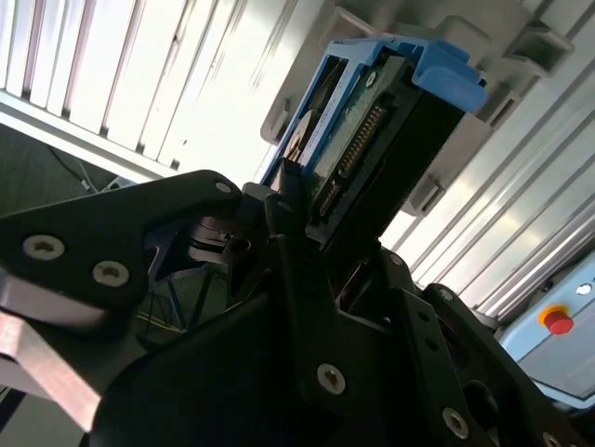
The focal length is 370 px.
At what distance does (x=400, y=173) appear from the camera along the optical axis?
0.111m

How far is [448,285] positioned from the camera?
49.2 cm

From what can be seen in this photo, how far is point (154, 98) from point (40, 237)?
0.346 m

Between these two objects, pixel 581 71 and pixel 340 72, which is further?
pixel 581 71

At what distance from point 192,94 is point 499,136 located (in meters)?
0.324

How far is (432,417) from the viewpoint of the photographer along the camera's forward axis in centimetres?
6.7

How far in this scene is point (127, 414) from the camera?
52mm

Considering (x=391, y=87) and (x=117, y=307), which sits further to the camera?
(x=391, y=87)

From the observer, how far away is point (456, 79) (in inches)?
3.80

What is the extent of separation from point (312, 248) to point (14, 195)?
166.3cm

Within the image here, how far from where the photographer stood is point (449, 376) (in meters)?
0.079

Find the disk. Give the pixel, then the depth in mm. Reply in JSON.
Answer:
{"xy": [373, 140], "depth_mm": 112}

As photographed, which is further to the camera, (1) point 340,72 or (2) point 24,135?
(2) point 24,135

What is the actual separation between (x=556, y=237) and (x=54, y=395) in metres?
0.534

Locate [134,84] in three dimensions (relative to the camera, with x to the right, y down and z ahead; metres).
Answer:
(-0.161, -0.137, 0.366)

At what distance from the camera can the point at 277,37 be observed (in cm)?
34.4

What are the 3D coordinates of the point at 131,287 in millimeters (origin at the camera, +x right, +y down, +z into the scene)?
(-30, 12, 68)

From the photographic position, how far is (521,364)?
0.517 metres
